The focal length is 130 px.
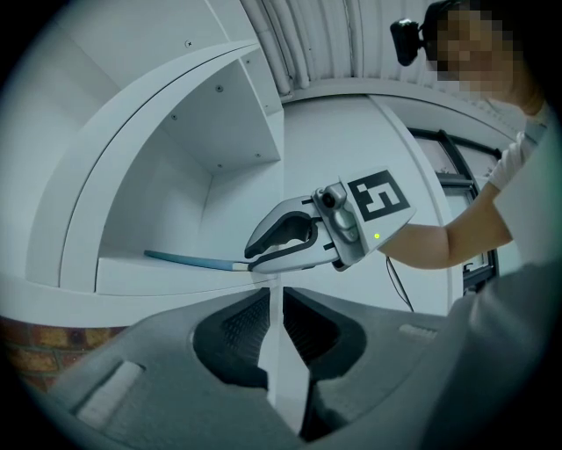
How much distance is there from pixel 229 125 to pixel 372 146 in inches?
32.65

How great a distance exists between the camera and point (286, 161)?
76.8cm

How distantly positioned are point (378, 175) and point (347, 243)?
0.089 metres

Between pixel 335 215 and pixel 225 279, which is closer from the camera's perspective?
pixel 225 279

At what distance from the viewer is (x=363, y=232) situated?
0.398ft

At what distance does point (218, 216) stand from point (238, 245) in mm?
110

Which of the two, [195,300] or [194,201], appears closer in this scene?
[195,300]

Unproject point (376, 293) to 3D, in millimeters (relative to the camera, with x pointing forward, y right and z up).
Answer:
(425, 391, -281)

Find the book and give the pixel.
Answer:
(189, 259)

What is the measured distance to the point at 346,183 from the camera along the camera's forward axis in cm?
14.1

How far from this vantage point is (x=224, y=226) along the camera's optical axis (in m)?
0.334

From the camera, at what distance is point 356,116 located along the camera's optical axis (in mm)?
769

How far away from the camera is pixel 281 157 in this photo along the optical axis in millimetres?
351

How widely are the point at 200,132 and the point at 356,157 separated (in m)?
0.754

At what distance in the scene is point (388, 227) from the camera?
114 millimetres

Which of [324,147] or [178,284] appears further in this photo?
[324,147]

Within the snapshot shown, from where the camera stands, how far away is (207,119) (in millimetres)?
224

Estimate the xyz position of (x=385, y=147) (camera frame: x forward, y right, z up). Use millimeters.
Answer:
(622, 654, 466)
